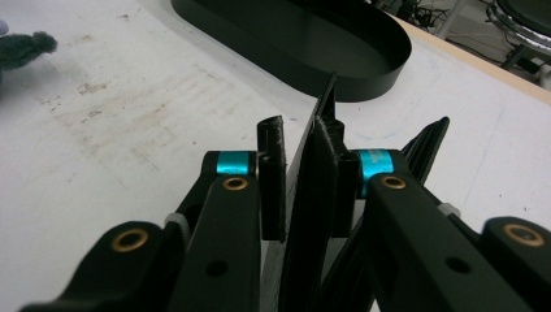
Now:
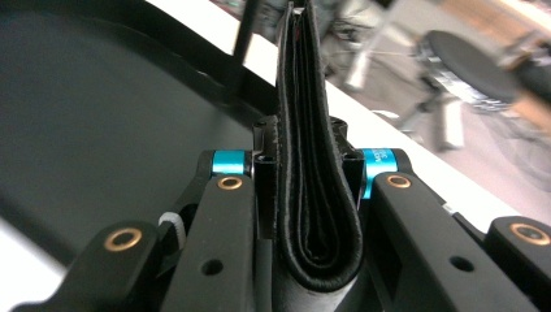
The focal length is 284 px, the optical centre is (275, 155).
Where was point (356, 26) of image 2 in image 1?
[433, 11]
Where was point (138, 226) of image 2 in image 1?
on the gripper
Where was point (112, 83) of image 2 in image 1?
[250, 0]
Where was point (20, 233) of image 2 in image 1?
[223, 44]
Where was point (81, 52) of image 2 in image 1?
out of view
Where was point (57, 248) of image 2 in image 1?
[238, 50]
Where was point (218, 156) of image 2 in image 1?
on the gripper
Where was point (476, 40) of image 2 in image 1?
out of view
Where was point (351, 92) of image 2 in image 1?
hidden
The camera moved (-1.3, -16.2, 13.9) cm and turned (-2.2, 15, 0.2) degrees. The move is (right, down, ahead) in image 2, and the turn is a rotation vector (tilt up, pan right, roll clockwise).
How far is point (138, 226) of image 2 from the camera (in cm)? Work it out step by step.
Match in image 1: it moves with the camera, so can't triangulate
Depth: about 6.2 cm
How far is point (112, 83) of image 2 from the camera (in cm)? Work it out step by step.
Match in image 1: (250, 0)
Lens distortion: small
With the camera's turn undone = (250, 0) rotated by (2.2, -15, -0.2) degrees = (169, -24)
Parallax in y = -24 - 83 = -107 px
Pixels from centre = -24 - 155 = -179 px
Depth = (focal length * move down - pixels from centre * move ahead) / parallax = (284 * (-16.2) - (-179) * 13.9) / (-107) = (-4600.8 - (-2488.1)) / (-107) = -2112.7 / (-107) = 19.7 cm
